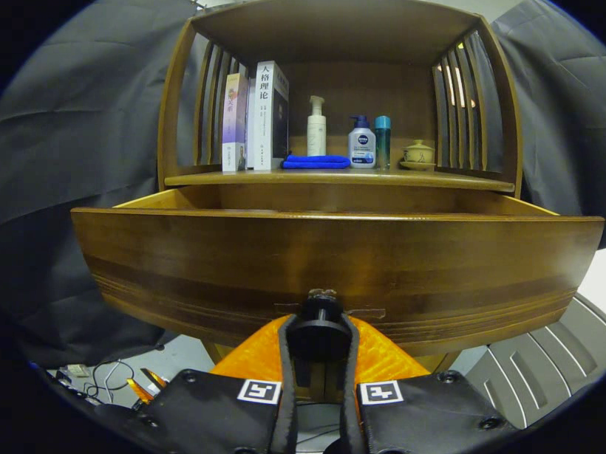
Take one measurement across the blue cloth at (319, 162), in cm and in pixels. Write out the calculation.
Real size ≈ 12.9 cm
Endpoints: (284, 162), (349, 162)
Size in pixels = 349 − 284 = 65 px
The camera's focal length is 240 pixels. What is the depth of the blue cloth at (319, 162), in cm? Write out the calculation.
Depth = focal length × real size / size in pixels = 240 × 12.9 / 65 = 47.6 cm
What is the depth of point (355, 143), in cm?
49.7
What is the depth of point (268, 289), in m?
0.15
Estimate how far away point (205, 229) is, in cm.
13.8
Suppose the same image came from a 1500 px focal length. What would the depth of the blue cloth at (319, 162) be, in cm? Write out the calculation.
Depth = focal length × real size / size in pixels = 1500 × 12.9 / 65 = 297.7 cm
